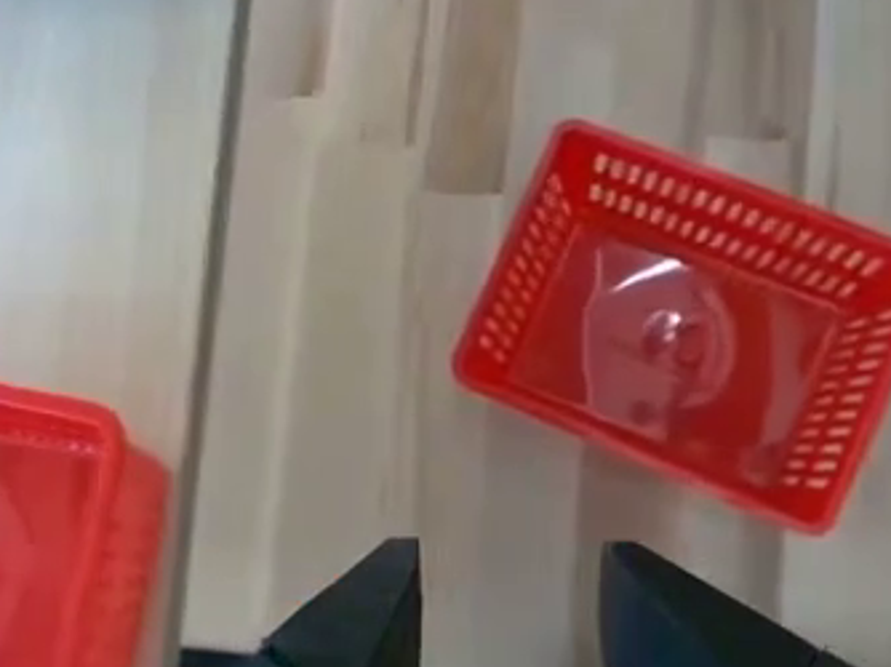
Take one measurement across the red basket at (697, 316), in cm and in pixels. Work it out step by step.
Actual size: about 15.5 cm
Opposite edges: (508, 237), (887, 402)
Size in the image = sqrt((887 - 508)^2 + (402 - 237)^2) = 413 px
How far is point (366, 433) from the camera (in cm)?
39.9
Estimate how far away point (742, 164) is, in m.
0.387
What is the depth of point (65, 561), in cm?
25.7
